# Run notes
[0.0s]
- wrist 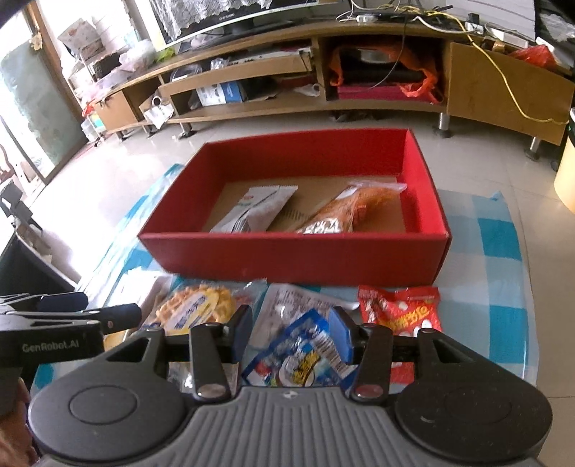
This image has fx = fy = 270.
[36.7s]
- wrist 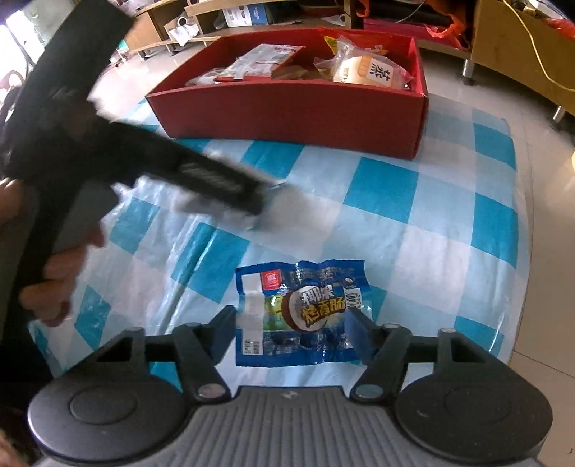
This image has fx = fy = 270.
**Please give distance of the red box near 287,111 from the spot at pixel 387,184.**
Roughly 10.6 centimetres.

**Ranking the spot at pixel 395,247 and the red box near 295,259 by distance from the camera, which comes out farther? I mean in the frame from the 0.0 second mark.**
The farther one is the red box near 295,259.

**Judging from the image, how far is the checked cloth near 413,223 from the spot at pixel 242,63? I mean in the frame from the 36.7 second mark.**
That's roughly 23.7 centimetres.

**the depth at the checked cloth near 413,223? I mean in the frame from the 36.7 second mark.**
19.2 centimetres.

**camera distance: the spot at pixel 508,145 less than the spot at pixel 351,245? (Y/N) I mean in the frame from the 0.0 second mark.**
N

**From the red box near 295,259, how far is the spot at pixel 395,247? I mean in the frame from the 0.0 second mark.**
I'd say 8.1 centimetres.

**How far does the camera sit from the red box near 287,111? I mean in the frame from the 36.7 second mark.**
It's about 21.3 centimetres away.

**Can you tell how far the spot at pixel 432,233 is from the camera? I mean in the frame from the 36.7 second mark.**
About 18.6 centimetres.

